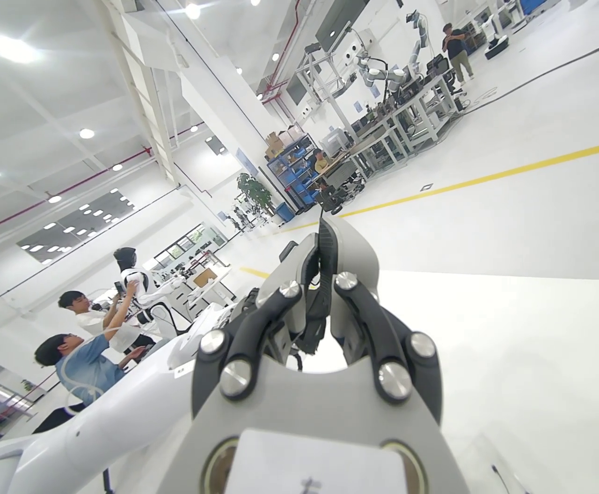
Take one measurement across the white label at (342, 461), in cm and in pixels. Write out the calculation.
Real size ≈ 3.6 cm
Opposite edges: (234, 461), (401, 461)
Apparent size = 401 - 234 = 167 px
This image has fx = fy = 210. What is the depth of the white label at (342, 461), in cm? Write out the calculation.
Distance = focal length · real size / apparent size = 210 · 3.6 / 167 = 4.5 cm
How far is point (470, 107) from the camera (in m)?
3.610
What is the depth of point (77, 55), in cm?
344.1
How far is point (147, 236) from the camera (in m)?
5.655
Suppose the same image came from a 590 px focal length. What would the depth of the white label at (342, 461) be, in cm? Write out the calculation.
Distance = focal length · real size / apparent size = 590 · 3.6 / 167 = 12.7 cm
